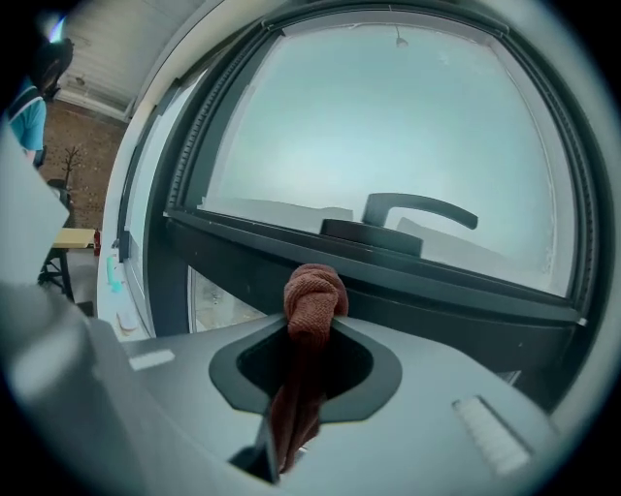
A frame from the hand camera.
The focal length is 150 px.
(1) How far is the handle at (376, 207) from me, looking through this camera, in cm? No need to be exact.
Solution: ~15 cm
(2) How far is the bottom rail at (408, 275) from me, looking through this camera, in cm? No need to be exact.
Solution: ~11 cm
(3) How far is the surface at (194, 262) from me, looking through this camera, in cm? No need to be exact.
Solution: ~22 cm
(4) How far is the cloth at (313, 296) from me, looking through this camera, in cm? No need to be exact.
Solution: ~9 cm
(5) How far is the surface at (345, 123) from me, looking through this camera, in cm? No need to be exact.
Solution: ~20 cm
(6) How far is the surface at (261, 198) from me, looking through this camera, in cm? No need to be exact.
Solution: ~25 cm
